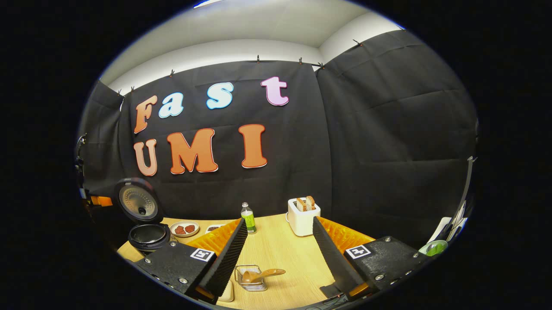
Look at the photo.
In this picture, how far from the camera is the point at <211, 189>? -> 836 mm.
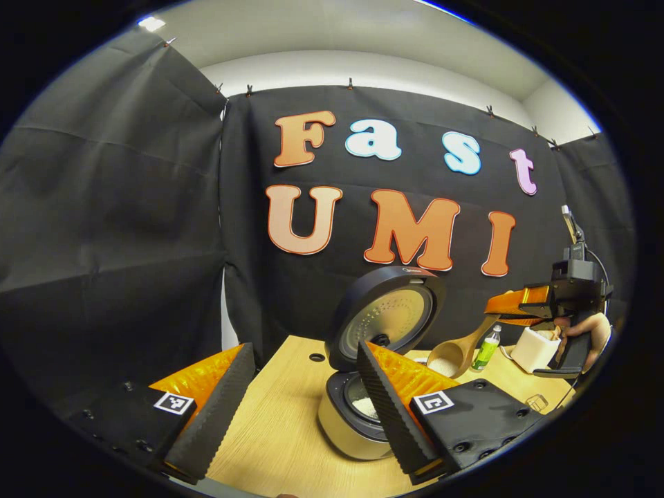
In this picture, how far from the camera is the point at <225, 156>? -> 911 mm.
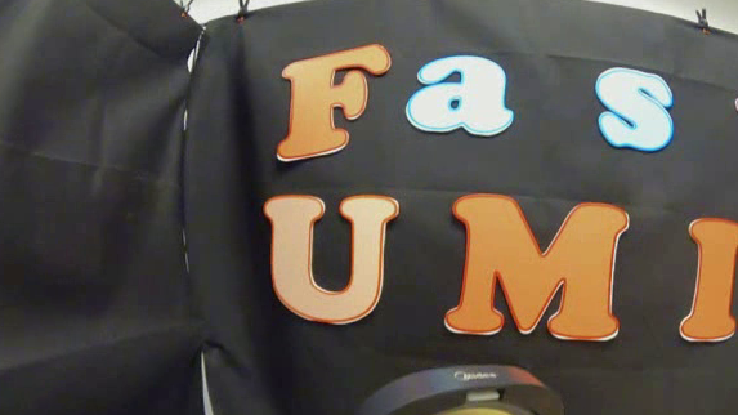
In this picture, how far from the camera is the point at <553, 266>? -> 778 mm.
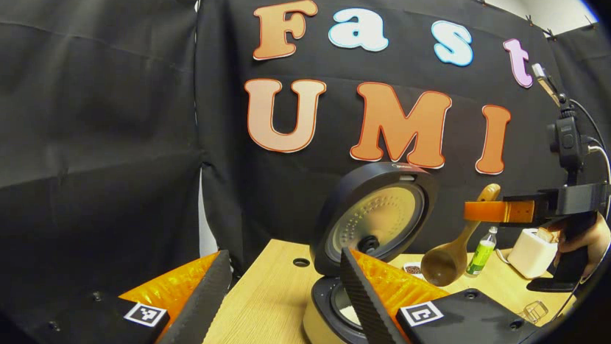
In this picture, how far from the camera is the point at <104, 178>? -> 480 mm.
